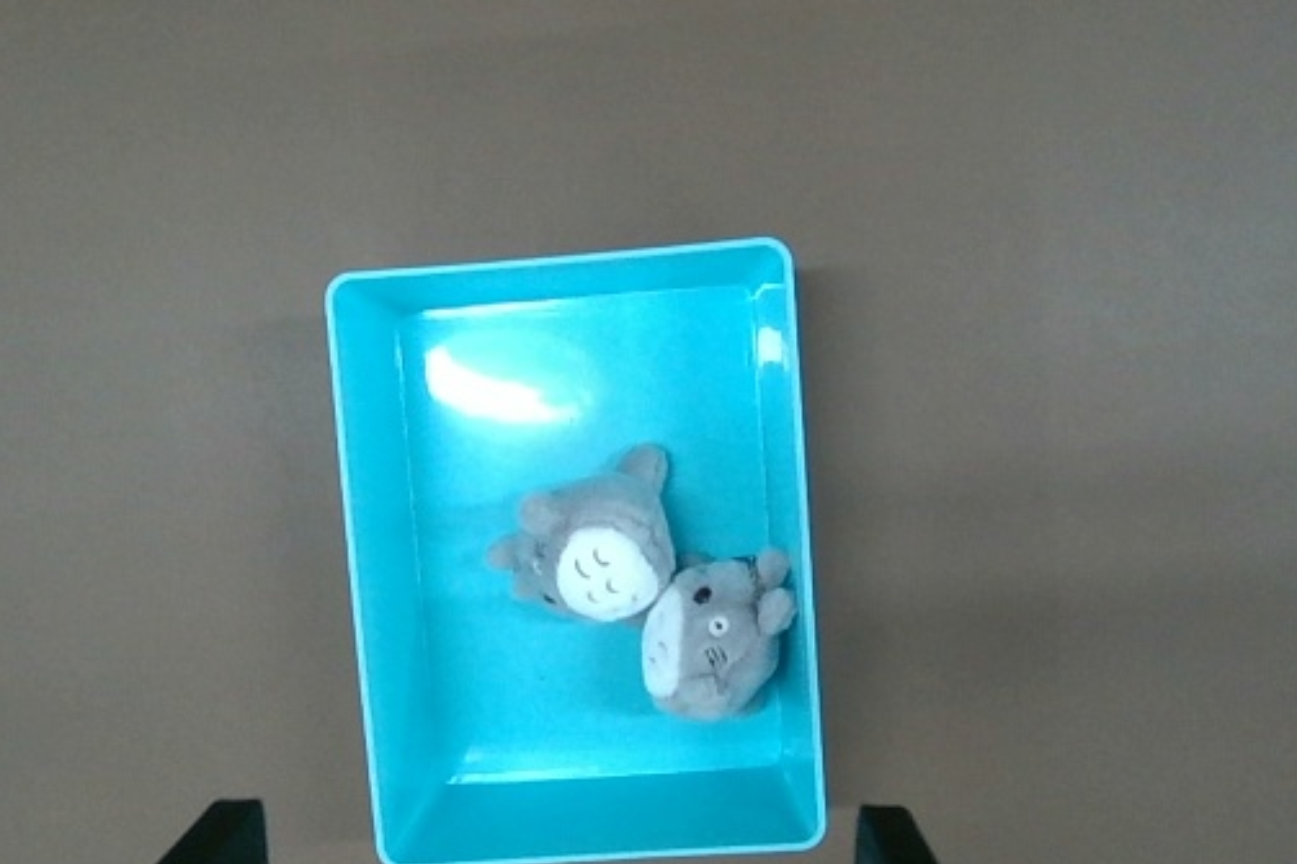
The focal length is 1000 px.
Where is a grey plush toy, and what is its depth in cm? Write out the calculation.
Location: (715, 622)
Edges: (719, 560), (719, 718)
Size in pixels = 718 − 560 = 158 px
True size ≈ 8.7 cm
Distance = focal length × true size ÷ size in pixels = 1000 × 8.7 ÷ 158 = 55.1 cm
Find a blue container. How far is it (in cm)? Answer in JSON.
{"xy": [493, 382], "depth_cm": 61.6}
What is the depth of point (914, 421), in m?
0.611
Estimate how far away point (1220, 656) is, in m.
0.614
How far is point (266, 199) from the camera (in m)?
0.612
